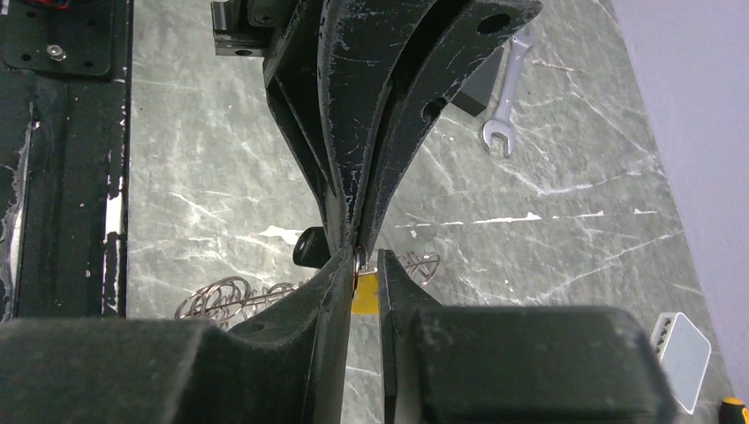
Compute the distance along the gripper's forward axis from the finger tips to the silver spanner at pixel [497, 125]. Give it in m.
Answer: 0.301 m
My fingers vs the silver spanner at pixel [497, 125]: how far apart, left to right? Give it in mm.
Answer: 147 mm right
